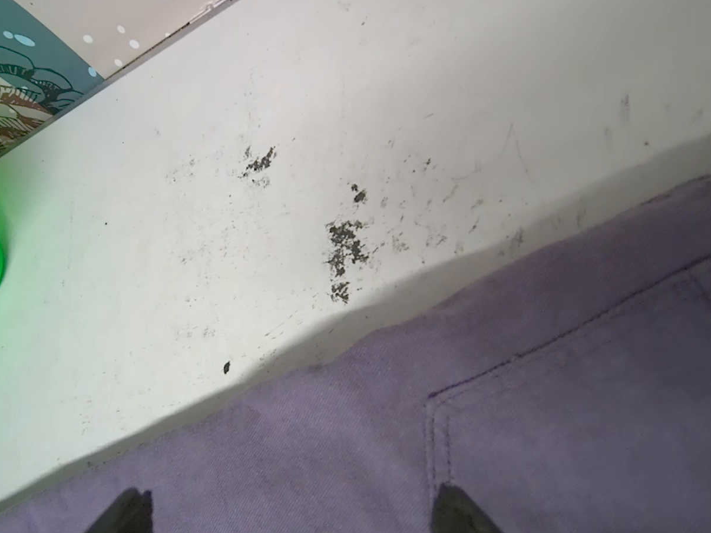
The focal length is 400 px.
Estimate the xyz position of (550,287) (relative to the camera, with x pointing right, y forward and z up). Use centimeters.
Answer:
(7.8, 17.9, -0.8)

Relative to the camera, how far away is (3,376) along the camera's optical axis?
320mm

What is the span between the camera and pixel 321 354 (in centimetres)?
23.0

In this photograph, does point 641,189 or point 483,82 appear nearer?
point 641,189

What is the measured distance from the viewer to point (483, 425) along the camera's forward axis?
6.93 inches

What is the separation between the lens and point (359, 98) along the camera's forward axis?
257 mm

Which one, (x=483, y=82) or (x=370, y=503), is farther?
(x=483, y=82)

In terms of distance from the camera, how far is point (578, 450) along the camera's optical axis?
0.553ft

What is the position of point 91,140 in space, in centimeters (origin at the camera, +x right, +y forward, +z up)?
(-25.0, 34.4, 11.2)

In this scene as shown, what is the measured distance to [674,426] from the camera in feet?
0.534

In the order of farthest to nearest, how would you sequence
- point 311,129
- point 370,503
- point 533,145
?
point 311,129 → point 533,145 → point 370,503

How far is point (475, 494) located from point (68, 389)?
12.09 inches

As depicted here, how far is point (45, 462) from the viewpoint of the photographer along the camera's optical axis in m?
0.283

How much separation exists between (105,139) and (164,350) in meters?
0.203

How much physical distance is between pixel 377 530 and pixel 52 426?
0.909 ft

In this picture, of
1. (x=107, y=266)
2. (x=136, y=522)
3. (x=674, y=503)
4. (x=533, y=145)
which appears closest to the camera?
(x=136, y=522)

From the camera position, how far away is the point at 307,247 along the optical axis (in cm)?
24.7

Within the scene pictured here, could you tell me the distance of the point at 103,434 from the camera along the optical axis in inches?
10.57

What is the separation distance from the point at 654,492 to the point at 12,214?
0.525 meters

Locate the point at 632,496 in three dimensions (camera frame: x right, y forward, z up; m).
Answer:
(0.100, 0.162, -0.080)

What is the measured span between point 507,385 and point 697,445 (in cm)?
6.1

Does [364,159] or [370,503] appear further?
[364,159]

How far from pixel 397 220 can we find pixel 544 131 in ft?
0.267
